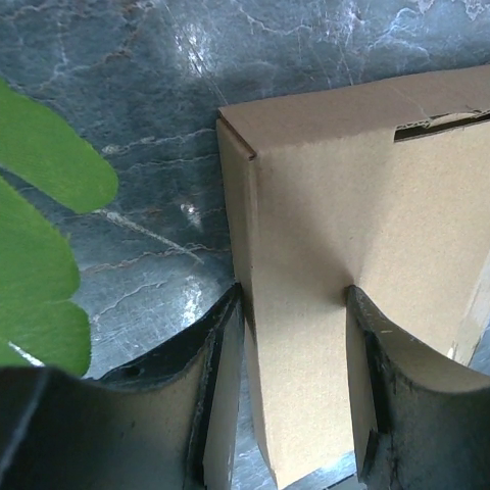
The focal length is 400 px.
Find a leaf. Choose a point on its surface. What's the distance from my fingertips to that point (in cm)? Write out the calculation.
Where the fingertips would meet: at (295, 298), depth ≈ 14.9 cm
Leaf: at (14, 130), depth ≈ 9.2 cm
Forward = object depth − fingertip depth = 9.2 − 14.9 = -5.7 cm
Right of the fingertips ≈ -6.4 cm
Down from the fingertips ≈ -4.6 cm
Distance = √(forward² + right² + down²) = √((-5.7)² + (-6.4)² + (-4.6)²) = 9.7 cm
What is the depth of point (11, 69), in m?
0.09
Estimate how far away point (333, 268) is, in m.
0.13
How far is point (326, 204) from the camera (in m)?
0.11
